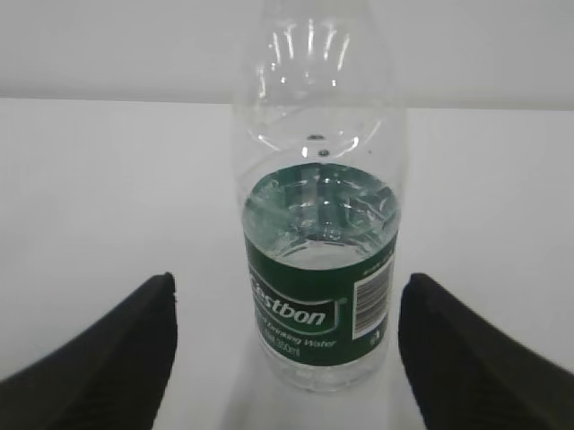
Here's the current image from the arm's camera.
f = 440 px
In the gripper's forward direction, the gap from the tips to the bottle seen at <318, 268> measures 19 millimeters.
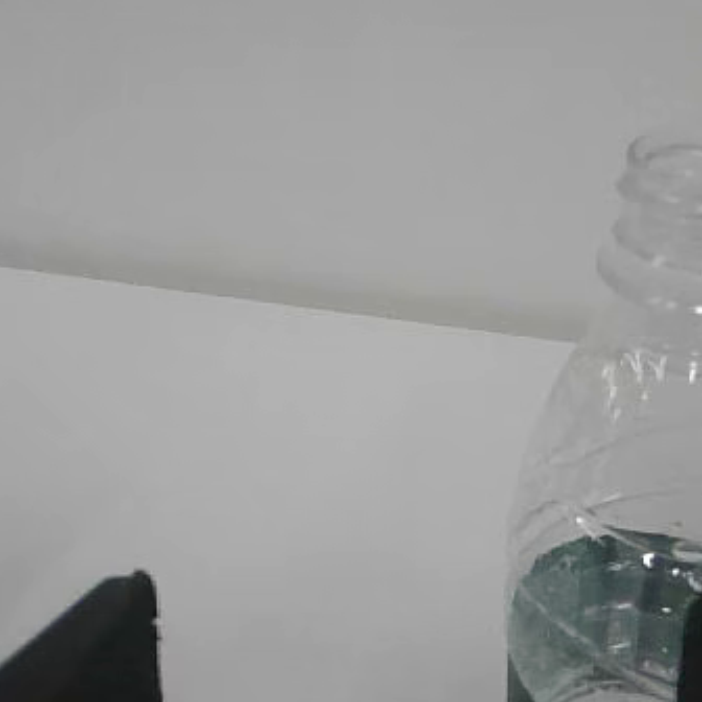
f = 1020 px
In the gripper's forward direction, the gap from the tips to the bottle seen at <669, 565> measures 39 millimeters.
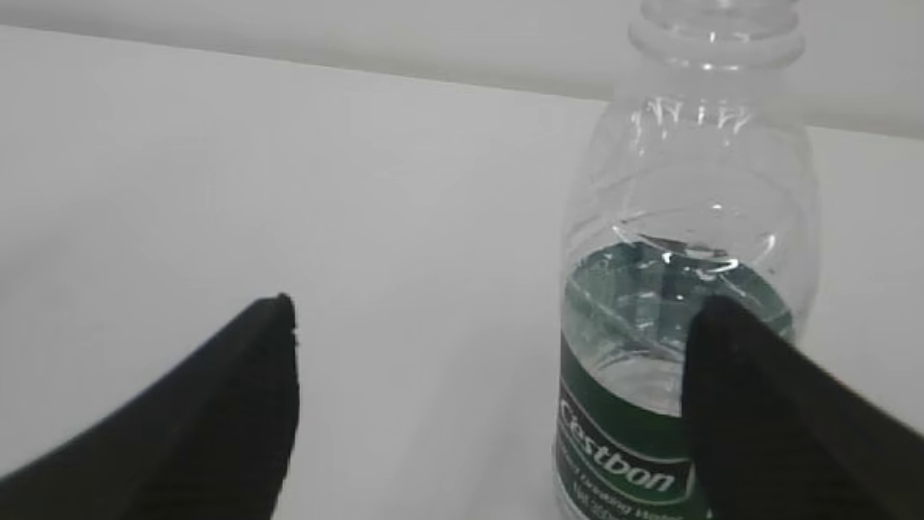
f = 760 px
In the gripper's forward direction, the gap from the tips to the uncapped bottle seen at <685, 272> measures 40 millimeters.
